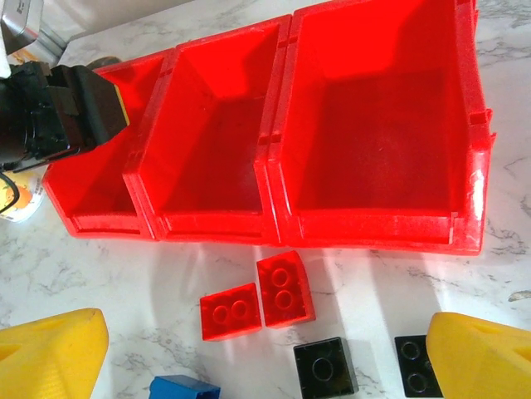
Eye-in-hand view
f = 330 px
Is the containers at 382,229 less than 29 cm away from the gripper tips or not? Yes.
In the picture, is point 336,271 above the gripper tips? Yes.
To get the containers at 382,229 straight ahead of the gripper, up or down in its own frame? Down.
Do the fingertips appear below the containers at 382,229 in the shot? Yes.
